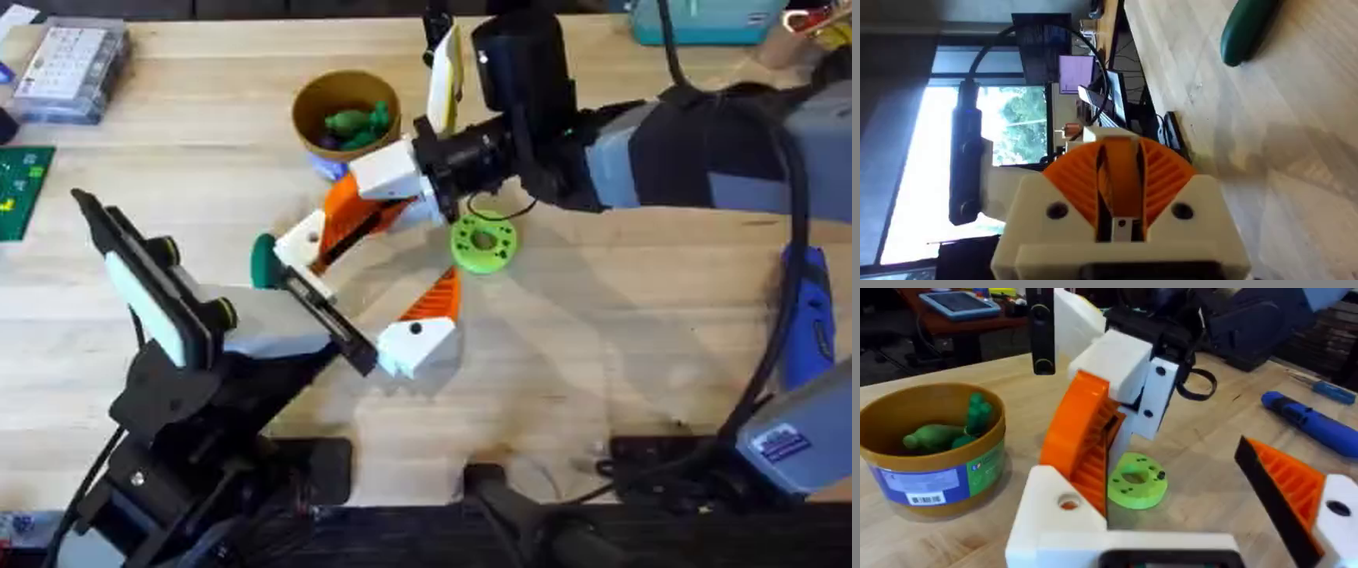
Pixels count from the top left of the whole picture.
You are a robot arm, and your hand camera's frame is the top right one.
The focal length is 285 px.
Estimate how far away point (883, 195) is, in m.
2.310
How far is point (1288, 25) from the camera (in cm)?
24.5
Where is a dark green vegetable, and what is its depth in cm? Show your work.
Pixel: (1249, 31)
Opposite edges: (1228, 20), (1263, 37)
Apparent size = √((1263 - 1228)² + (37 - 20)²) = 39 px
True size ≈ 3.9 cm
Depth = focal length × true size / apparent size = 285 × 3.9 / 39 = 28.5 cm
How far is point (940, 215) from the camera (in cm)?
236.4
